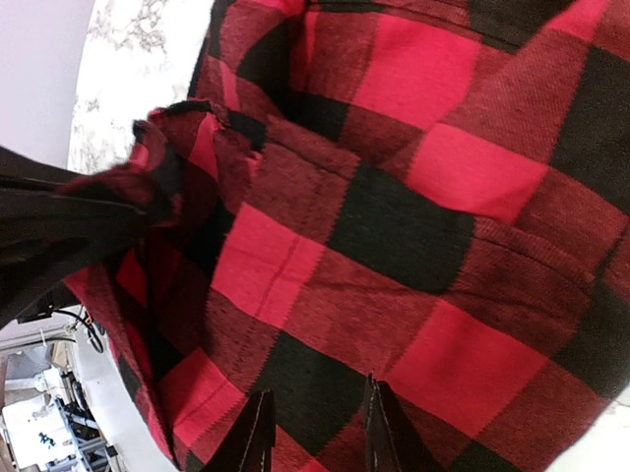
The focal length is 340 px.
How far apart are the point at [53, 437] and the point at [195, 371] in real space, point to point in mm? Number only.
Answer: 3770
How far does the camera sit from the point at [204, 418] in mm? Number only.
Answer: 129
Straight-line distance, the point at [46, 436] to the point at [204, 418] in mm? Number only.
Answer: 3785
